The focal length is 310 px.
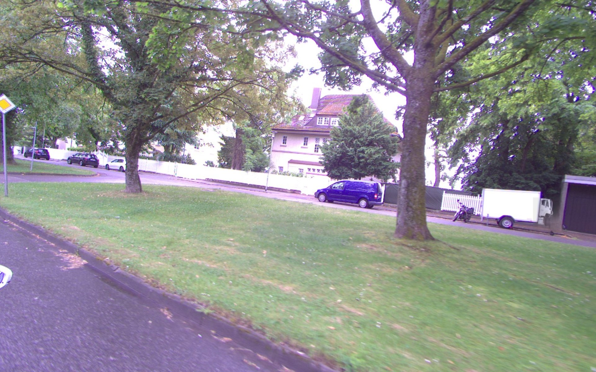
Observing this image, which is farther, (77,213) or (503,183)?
(503,183)

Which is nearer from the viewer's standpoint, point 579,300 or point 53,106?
point 579,300

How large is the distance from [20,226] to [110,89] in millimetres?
7215

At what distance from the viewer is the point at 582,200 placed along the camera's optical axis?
20.4 meters

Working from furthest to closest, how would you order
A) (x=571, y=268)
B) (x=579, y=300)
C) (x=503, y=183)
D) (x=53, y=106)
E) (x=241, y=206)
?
(x=503, y=183), (x=53, y=106), (x=241, y=206), (x=571, y=268), (x=579, y=300)

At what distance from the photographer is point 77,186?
45.6 feet

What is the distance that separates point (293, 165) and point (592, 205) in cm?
2627

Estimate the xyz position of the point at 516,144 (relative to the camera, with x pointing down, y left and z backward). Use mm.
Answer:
(-3131, -14198, -19989)

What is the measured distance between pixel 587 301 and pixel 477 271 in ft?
4.96

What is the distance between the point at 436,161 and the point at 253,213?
36.1 meters

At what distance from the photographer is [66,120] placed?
19.0m

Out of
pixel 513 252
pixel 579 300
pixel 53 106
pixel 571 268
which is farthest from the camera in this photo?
pixel 53 106

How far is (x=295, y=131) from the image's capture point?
35.9 meters

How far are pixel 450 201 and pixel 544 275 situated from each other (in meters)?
17.5

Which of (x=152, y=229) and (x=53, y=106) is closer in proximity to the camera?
(x=152, y=229)

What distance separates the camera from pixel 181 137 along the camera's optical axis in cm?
3918

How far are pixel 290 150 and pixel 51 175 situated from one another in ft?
77.1

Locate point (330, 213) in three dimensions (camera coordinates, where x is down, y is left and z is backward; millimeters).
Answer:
(764, -1274, -12571)

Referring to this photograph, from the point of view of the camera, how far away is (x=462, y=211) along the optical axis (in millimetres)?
17801

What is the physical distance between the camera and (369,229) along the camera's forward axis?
9233mm

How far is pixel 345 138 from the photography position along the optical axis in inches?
1011

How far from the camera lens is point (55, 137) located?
169 feet

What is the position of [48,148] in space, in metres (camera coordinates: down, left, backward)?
(-7.15, 41.07, -50.21)
